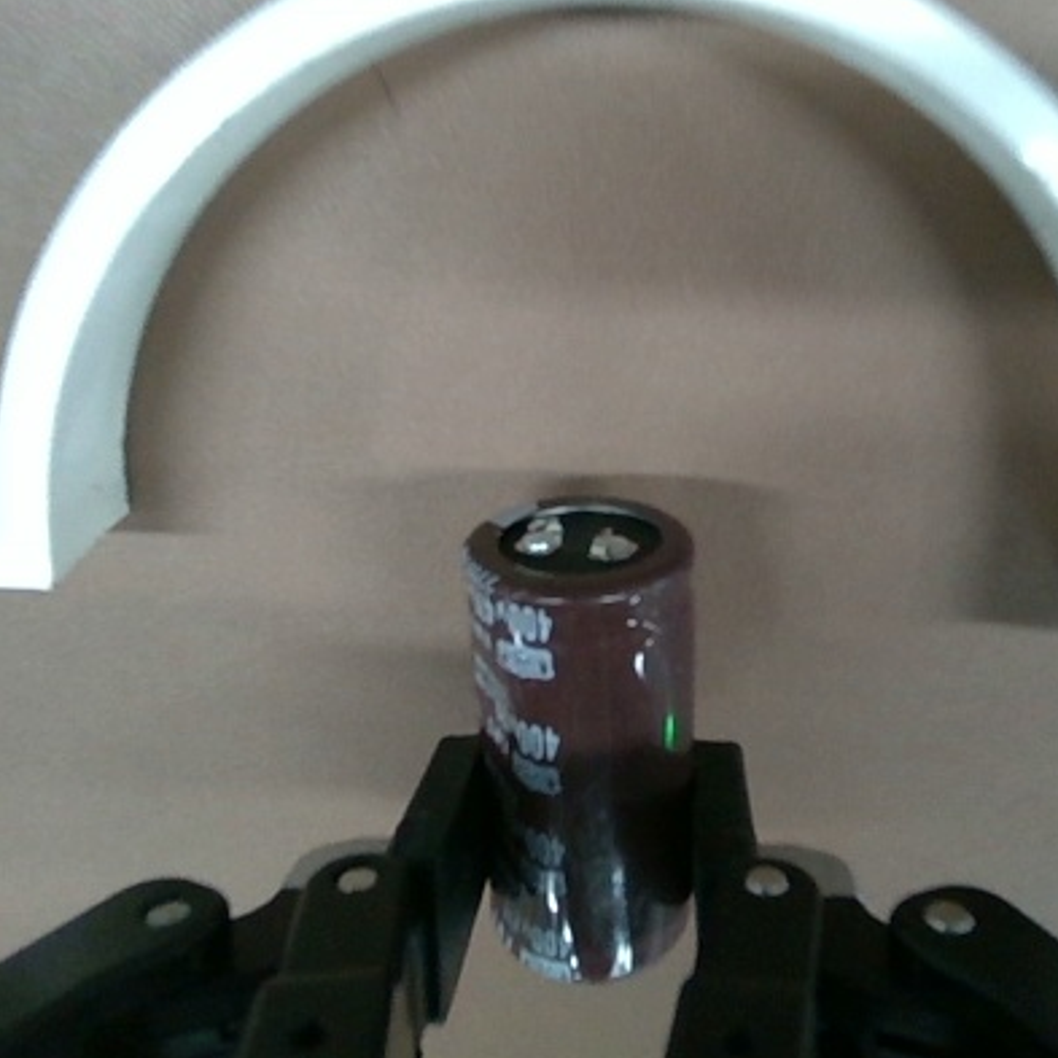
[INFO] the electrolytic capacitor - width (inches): 1.1
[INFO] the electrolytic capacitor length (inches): 2.5
